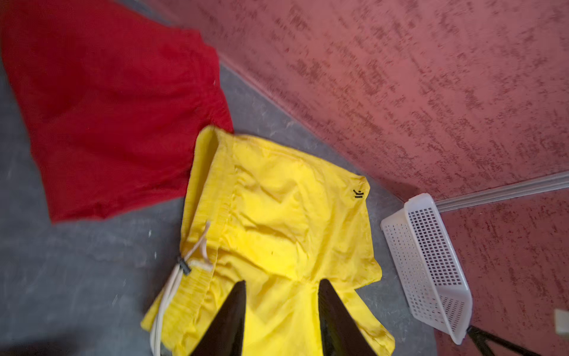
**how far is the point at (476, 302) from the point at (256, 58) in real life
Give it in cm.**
That's roughly 95.9 cm.

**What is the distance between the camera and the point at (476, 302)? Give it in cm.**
Its depth is about 64.6 cm.

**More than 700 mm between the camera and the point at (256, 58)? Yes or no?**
No

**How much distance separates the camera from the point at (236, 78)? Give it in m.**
Estimated at 0.475 m.

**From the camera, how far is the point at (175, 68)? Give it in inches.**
Maybe 12.7 in.

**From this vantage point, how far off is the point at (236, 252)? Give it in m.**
That's 0.325 m.

